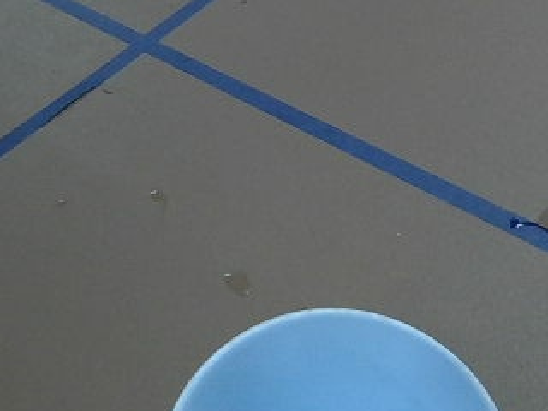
- What's the z-distance of pixel (36, 242) from the camera, in cm? Roughly is fine. Answer in JSON.
- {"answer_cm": 33}
- Please determine how far apart pixel (36, 242) and pixel (470, 5) are. Report lengths in cm. Roughly is fine. Answer in JSON.
- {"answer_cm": 25}
- How far is pixel (351, 295) from me, looking through this camera, in cm? Roughly is fine. Answer in JSON.
- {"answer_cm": 30}
- distance pixel (319, 16) and pixel (35, 281)
Report lengths in cm. Roughly is fine. Answer in JSON.
- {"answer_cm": 20}
- What depth would a depth sensor at the camera report for pixel (319, 16), in cm? Roughly is fine. Answer in JSON.
- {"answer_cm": 41}
- Estimate the camera's range to pixel (35, 281). Report lengths in cm. Roughly is fine. Answer in JSON.
- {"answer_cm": 31}
- Which of pixel (542, 394) and pixel (226, 141) is at the front, depth-wise? Answer in JSON.
- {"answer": "pixel (542, 394)"}
- Could you work out the distance between pixel (542, 394) and pixel (351, 295), in cm? Roughly is fine. Answer in JSON.
- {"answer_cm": 7}
